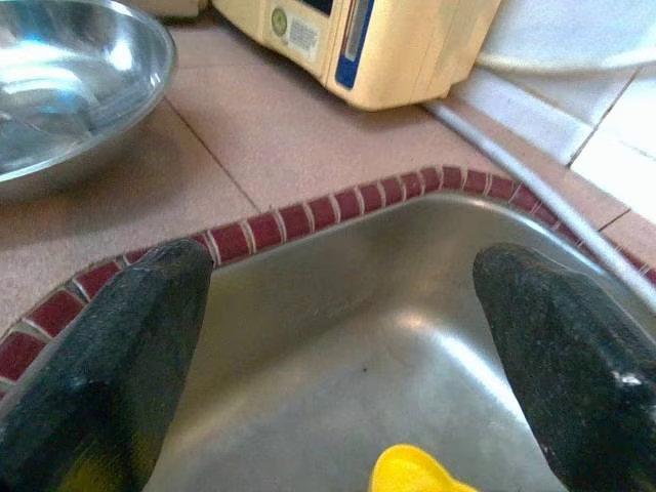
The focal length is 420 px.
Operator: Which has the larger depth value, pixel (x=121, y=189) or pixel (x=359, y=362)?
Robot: Farther: pixel (x=359, y=362)
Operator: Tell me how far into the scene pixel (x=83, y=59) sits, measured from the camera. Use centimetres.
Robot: 24.2 cm or so.
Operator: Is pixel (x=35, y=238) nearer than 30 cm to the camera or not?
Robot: yep
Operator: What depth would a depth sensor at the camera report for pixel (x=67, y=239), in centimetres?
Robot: Estimated at 17.8 cm.
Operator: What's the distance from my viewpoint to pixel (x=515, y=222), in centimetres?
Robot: 28.6 cm from the camera.
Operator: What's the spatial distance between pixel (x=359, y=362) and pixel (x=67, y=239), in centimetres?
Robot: Somewhere around 22.6 cm.
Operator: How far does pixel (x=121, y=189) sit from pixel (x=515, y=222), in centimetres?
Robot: Straight line: 25.3 cm.
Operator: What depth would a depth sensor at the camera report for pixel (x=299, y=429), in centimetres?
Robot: 27.9 cm from the camera.
